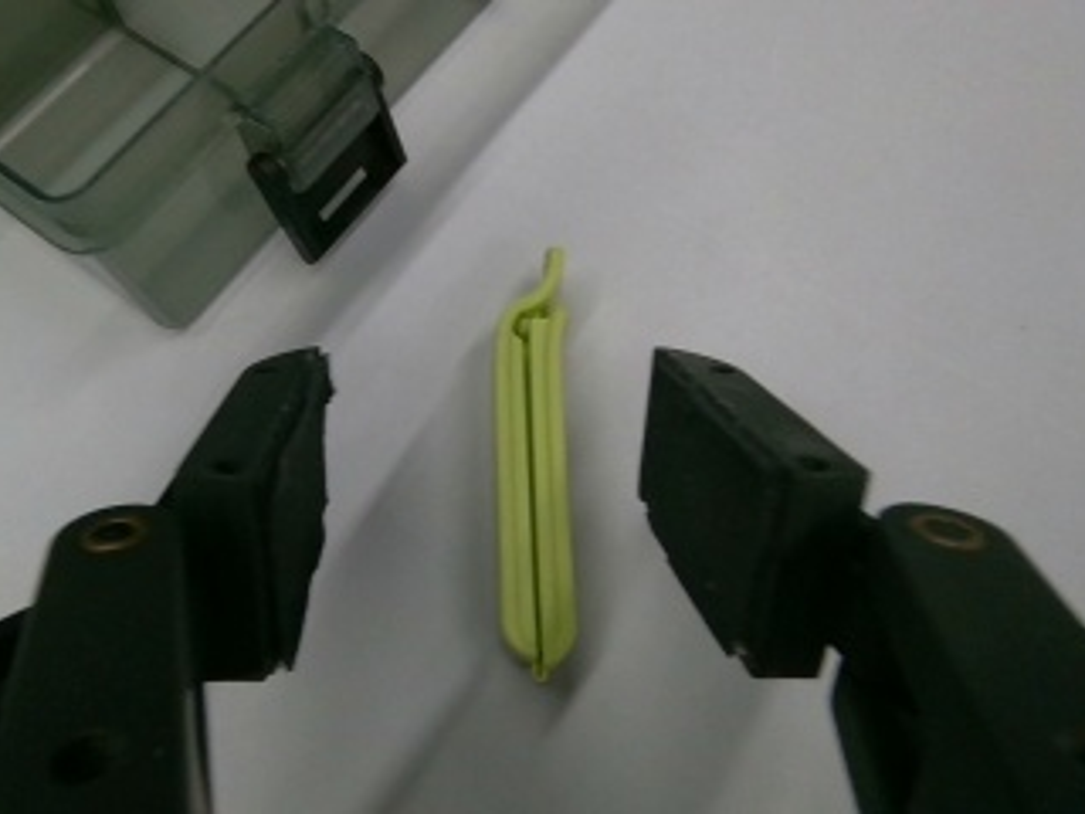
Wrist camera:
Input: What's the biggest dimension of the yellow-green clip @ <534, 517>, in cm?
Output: I'd put the yellow-green clip @ <534, 517> at 5.8 centimeters.
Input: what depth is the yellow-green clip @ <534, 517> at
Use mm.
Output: The depth is 107 millimeters.
